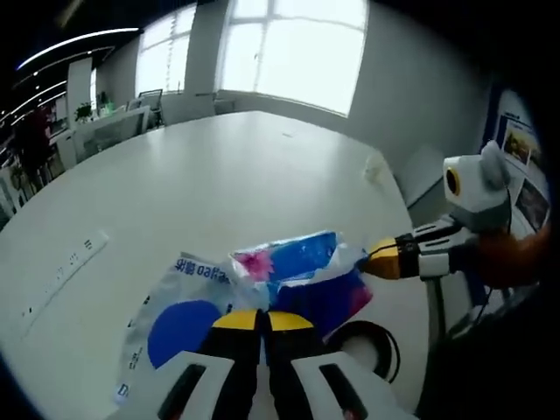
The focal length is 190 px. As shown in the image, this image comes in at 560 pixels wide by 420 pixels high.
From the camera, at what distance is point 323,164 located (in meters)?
0.543

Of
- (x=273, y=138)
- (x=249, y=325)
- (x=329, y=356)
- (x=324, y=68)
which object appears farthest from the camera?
(x=324, y=68)

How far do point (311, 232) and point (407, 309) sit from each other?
21.7cm

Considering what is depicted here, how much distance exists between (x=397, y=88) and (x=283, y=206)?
1741 millimetres

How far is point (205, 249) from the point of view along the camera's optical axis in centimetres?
25.8

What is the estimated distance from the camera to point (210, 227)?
0.290 m

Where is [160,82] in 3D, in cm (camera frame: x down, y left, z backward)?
(-242.2, 199.8, -209.2)

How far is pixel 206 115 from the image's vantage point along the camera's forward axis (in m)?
1.387

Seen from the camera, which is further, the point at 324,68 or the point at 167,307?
the point at 324,68

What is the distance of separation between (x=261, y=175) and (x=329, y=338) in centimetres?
36.1

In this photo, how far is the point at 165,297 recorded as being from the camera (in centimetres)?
19.0

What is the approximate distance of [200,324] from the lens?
0.171 metres

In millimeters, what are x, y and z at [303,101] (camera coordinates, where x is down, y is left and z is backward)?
(-1296, -310, -1689)

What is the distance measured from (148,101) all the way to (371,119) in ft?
7.081

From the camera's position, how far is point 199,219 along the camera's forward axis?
301 mm

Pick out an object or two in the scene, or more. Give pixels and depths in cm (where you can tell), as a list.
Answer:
- white table (227, 176): 40.8 cm
- long white strip (66, 267)
- black ring (367, 346)
- small crumpled scrap (375, 168)
- blue circle (179, 328): 16.1 cm

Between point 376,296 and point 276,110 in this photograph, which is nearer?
point 376,296

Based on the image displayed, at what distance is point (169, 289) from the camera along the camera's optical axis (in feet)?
0.662
